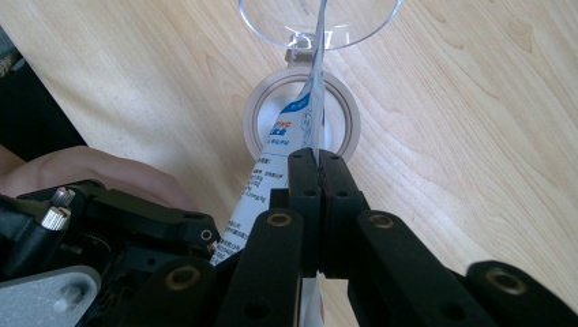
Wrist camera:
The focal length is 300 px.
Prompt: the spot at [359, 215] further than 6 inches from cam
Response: no

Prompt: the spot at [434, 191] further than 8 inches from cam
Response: yes

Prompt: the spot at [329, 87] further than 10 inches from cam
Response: no

